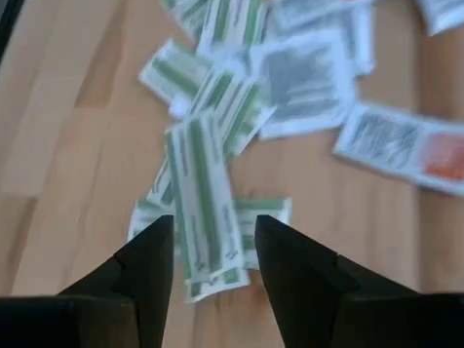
Is the green-and-white strip packet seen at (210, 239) in line with the gripper's direction of pointing to within 0.02 m? Yes or no?
Answer:
No
Is the green strip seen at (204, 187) within 0.12 m of the gripper fingertips along a straight line? Yes or no?
Answer:
Yes
